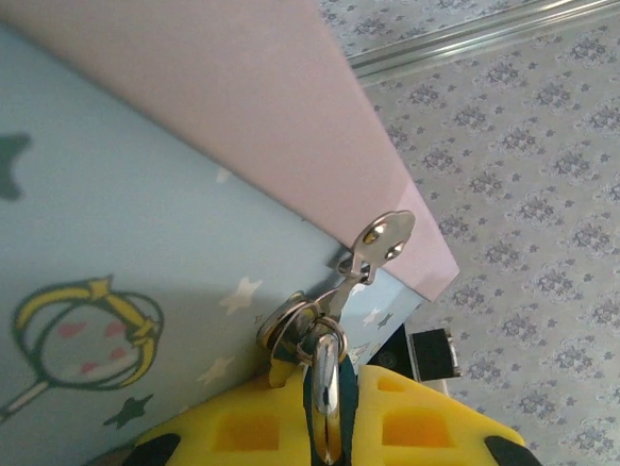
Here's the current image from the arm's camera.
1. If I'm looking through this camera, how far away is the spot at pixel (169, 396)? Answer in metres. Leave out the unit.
0.07
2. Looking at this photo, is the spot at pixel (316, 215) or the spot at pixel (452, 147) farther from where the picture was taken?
spot at pixel (452, 147)
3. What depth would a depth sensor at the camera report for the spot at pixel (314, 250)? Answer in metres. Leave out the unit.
0.07
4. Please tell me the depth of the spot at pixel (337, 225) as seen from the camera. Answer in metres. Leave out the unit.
0.07
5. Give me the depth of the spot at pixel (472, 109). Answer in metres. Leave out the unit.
0.69
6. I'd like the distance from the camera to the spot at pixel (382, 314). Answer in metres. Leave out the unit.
0.12
